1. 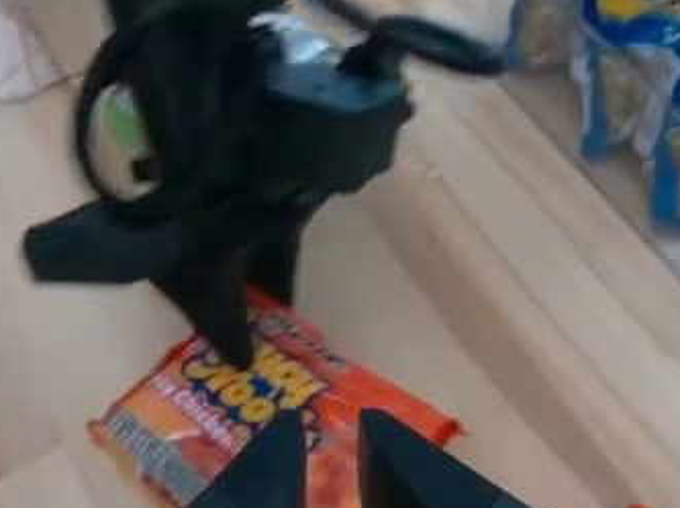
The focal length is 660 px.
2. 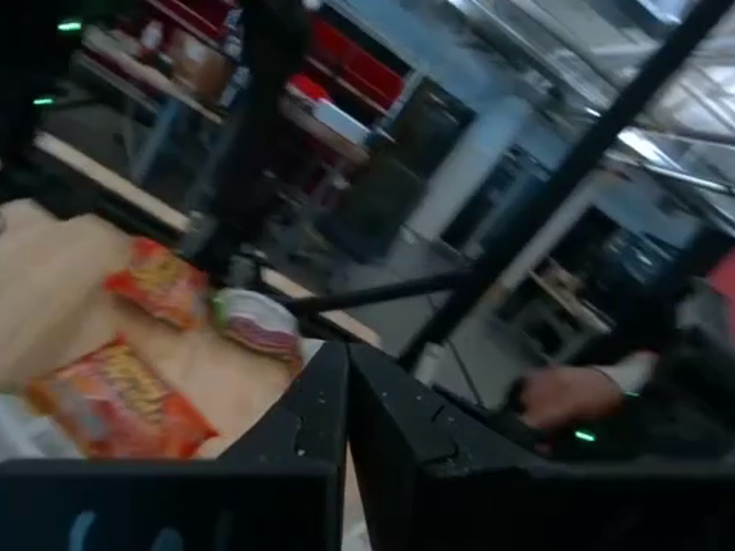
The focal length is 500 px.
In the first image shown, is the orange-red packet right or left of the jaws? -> left
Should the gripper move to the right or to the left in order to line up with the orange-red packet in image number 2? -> left
